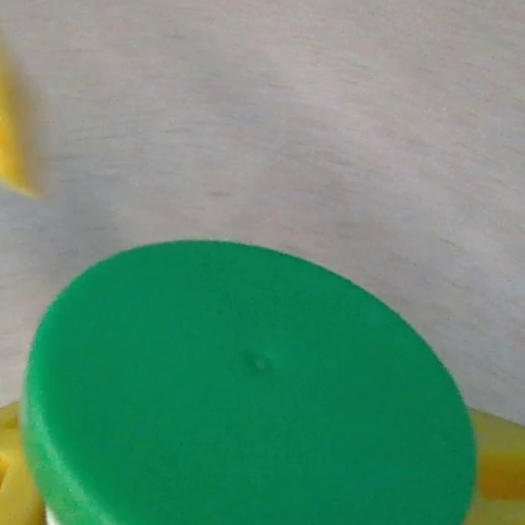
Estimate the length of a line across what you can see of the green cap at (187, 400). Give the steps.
Real size: about 4.0 cm
Edges: (24, 400), (461, 400)
Size in the image = 461 - 24 = 437 px
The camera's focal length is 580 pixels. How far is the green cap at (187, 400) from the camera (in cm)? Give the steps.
Distance = focal length * real size / size in the image = 580 * 4.0 / 437 = 5.3 cm
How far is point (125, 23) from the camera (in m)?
0.492
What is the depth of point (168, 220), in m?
0.377
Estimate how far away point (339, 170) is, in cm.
39.1
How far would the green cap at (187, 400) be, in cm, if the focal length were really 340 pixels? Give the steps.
Distance = focal length * real size / size in the image = 340 * 4.0 / 437 = 3.1 cm
